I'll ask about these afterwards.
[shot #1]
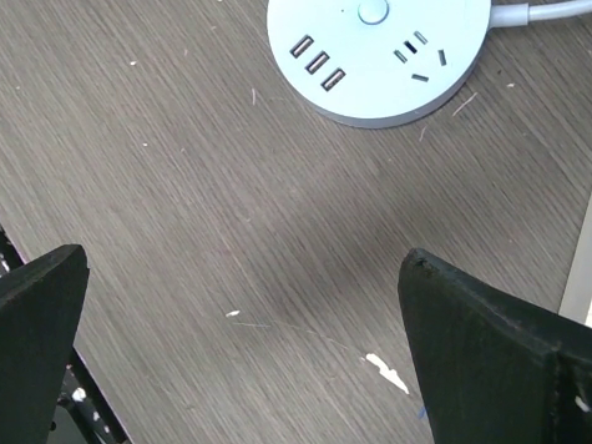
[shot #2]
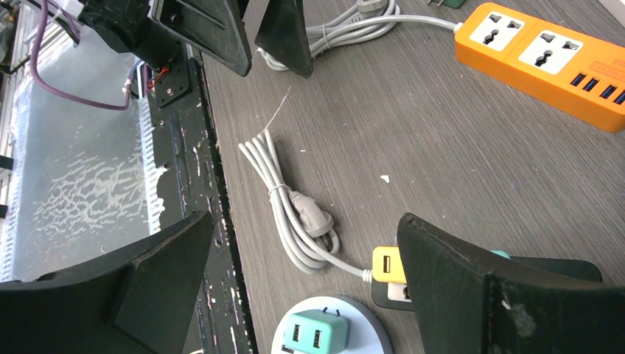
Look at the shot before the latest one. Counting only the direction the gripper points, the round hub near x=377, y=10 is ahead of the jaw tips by 15.4 cm.
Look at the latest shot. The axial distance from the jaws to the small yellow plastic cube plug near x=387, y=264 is 2.1 cm.
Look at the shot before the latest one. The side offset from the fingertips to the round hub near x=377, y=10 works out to 6.6 cm right.
